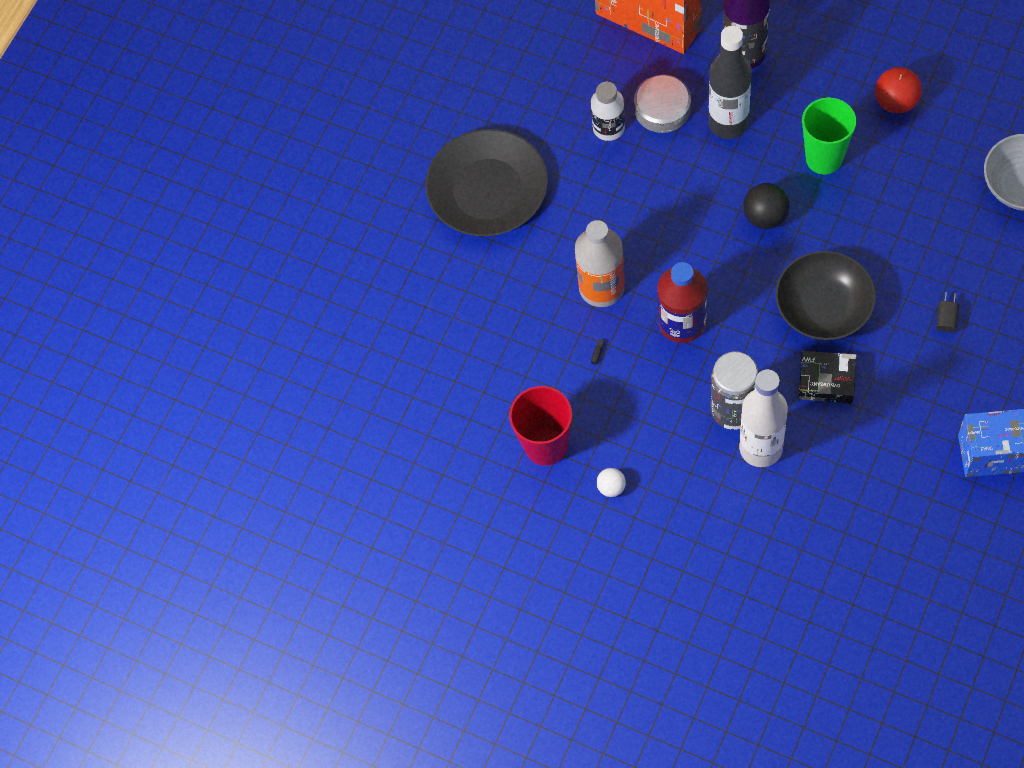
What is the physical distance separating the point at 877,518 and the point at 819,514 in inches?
3.08

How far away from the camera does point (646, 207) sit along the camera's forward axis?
9.507ft

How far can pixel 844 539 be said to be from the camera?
266.8 centimetres

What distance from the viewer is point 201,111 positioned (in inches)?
119.21

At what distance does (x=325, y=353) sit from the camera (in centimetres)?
284.4

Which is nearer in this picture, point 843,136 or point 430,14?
point 843,136

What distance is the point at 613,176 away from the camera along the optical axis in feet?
9.59

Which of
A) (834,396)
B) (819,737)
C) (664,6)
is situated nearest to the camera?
(819,737)

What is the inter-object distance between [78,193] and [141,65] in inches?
9.39

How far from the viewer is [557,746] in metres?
2.59

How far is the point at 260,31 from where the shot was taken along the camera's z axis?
3.08 m

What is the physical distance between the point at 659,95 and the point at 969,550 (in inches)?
32.16

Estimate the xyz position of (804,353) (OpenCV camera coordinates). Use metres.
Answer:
(0.410, -0.043, 2.752)

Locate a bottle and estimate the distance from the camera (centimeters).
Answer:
(607, 112), 288.0 centimeters

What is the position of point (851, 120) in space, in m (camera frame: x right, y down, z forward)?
(0.487, -0.378, 2.820)

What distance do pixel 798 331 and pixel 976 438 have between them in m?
0.29

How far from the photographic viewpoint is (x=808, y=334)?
2767mm

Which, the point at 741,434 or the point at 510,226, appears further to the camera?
the point at 510,226
